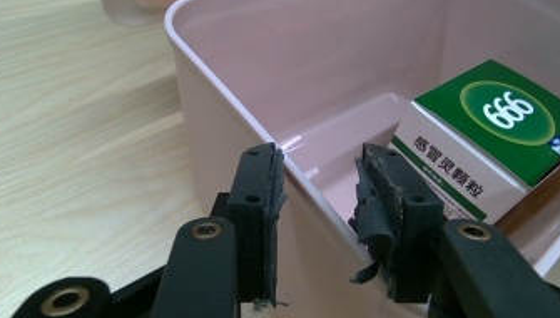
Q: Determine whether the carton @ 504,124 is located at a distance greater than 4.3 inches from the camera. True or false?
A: True
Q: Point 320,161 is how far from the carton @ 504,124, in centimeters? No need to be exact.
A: About 12 centimeters
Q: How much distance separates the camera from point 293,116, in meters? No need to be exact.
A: About 0.26 meters
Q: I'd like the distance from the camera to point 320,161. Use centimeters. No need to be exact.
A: About 27 centimeters
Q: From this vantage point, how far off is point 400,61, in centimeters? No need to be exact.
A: About 29 centimeters
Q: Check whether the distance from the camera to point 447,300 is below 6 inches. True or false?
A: True
